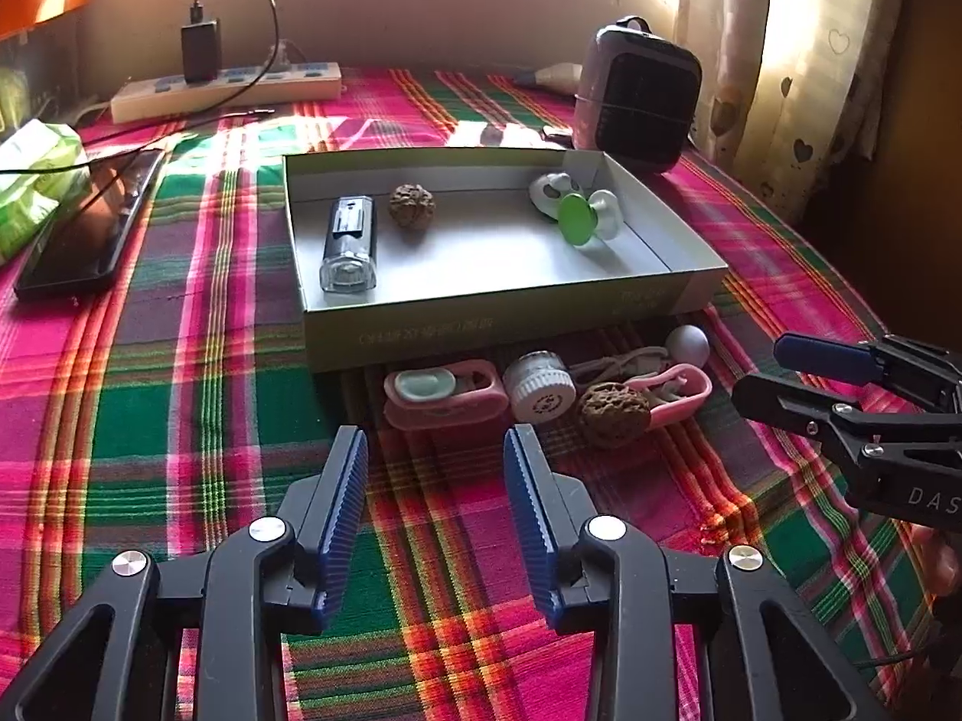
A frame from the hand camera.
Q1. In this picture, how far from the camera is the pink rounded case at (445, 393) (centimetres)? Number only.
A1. 17.1

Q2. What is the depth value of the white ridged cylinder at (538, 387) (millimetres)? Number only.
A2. 178

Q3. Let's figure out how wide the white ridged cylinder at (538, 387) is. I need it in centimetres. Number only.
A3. 2.6

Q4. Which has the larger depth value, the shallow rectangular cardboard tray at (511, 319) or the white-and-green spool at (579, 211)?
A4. white-and-green spool

